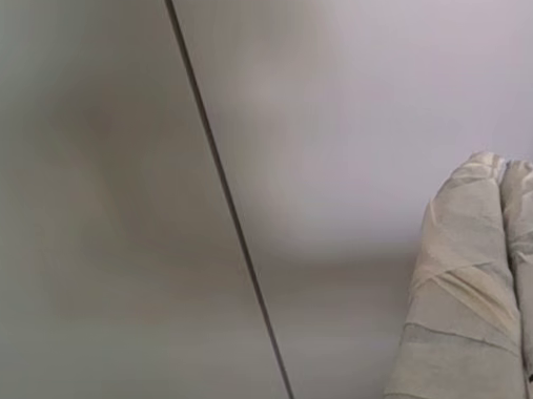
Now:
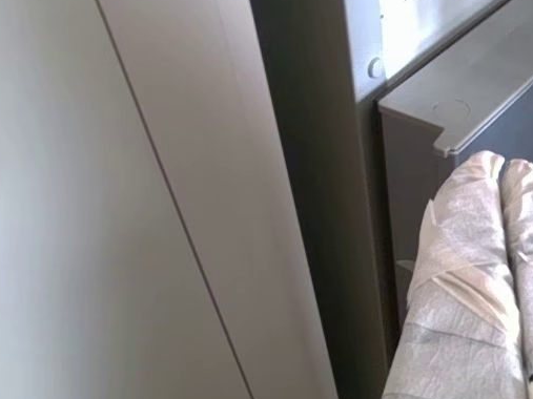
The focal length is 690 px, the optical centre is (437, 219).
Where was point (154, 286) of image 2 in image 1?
out of view
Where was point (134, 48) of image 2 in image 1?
out of view
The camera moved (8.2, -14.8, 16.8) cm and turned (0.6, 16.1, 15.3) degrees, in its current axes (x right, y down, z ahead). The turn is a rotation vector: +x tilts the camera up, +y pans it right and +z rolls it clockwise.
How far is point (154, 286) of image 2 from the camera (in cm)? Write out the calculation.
Same point in image 1: out of view, so can't triangulate
Depth by eye ≈ 31.7 cm
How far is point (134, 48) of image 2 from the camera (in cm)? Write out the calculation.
Same point in image 1: out of view, so can't triangulate
Depth by eye ≈ 24.6 cm
